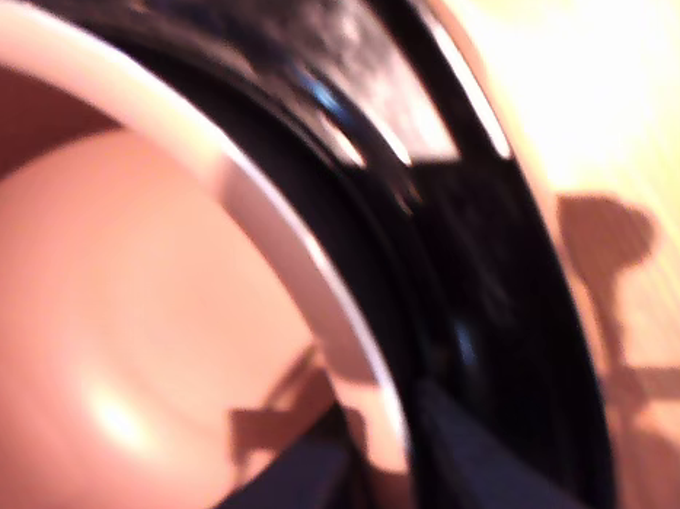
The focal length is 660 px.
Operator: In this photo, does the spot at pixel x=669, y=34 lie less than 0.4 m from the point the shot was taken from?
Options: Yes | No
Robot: Yes
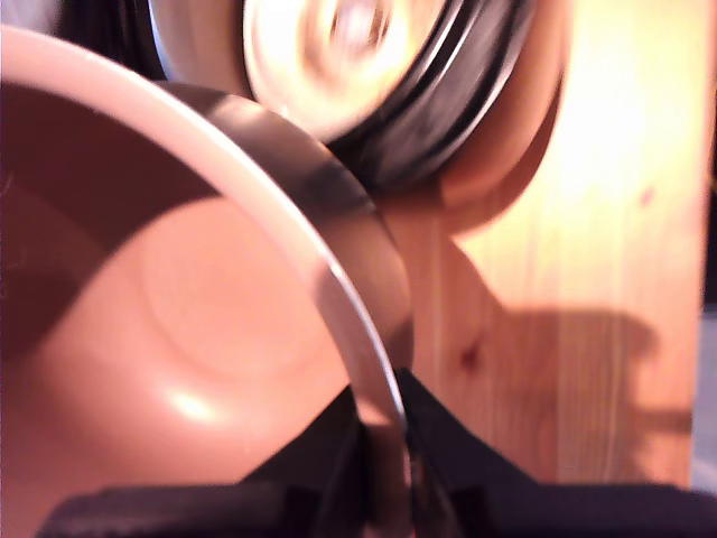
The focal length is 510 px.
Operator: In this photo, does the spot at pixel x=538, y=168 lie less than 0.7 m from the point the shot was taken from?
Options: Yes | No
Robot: Yes
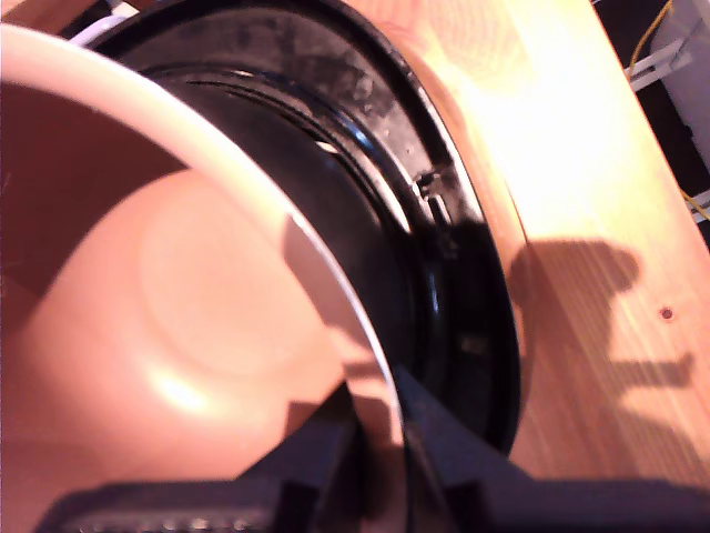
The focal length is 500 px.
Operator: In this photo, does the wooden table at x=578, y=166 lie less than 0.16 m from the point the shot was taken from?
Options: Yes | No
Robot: No
